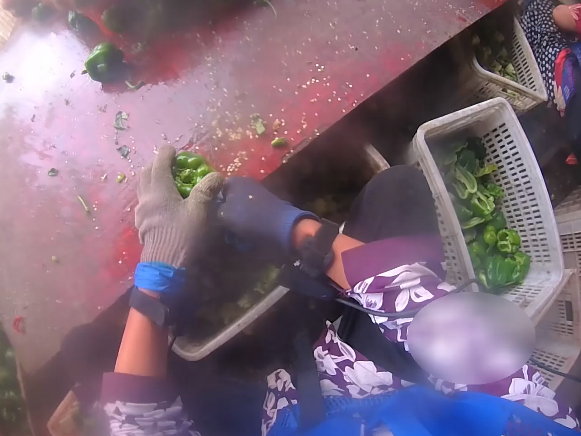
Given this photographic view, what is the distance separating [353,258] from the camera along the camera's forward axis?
0.943ft

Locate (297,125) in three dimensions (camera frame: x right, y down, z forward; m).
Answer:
(0.012, -0.142, 0.415)

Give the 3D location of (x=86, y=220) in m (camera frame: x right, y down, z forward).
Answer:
(-0.347, 0.005, 0.390)

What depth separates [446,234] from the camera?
0.503 meters

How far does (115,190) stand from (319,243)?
34.9 centimetres

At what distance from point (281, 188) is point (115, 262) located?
39.5cm

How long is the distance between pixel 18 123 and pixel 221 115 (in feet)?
1.907

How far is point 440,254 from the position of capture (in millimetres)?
293

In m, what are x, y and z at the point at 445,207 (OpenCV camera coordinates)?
(0.295, -0.018, 0.474)

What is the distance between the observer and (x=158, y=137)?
0.415m

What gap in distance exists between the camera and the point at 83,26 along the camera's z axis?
0.494 metres

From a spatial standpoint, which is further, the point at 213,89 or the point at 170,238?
the point at 213,89

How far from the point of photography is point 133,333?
25.6 cm

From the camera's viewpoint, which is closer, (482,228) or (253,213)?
(253,213)

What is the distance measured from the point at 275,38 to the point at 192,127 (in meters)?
0.232

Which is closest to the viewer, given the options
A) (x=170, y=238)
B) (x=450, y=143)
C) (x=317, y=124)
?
(x=170, y=238)

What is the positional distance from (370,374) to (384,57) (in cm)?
51.8

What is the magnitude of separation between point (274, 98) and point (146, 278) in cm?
32.8

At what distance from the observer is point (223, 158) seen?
0.411 m

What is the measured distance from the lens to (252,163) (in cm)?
40.3

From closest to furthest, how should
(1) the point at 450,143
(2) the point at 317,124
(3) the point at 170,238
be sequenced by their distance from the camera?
1. (3) the point at 170,238
2. (2) the point at 317,124
3. (1) the point at 450,143

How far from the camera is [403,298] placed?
26.6cm

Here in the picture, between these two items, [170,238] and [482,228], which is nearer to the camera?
[170,238]
